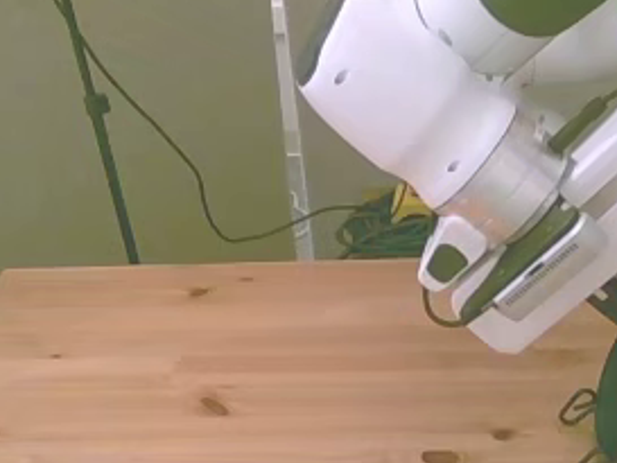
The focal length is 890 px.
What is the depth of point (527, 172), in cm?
55.2
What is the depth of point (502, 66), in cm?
58.3
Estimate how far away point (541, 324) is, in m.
0.634
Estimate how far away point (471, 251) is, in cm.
58.9
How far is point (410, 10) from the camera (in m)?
0.575
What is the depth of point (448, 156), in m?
0.548
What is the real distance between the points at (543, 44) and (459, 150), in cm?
9.3
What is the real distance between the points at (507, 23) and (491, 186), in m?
0.097
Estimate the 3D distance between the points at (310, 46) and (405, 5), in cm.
7.6
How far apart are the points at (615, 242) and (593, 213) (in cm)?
2.5
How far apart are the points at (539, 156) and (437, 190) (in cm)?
6.7
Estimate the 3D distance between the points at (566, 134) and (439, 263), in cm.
11.8
